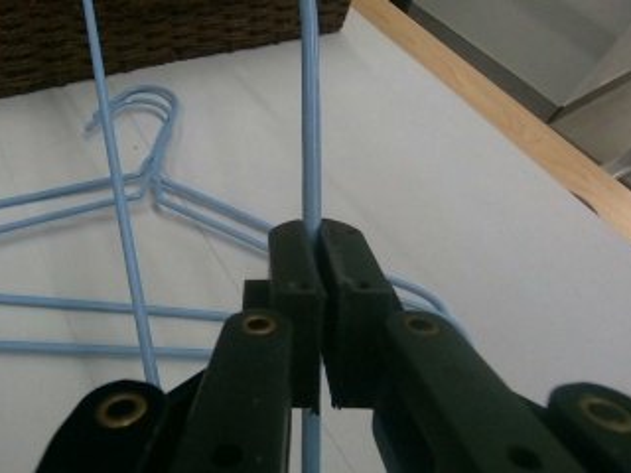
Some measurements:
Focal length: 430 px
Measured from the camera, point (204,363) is 0.23 m away.
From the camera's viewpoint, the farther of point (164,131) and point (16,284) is point (164,131).
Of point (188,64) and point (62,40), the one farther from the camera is point (188,64).
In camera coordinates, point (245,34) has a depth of 0.38 m.
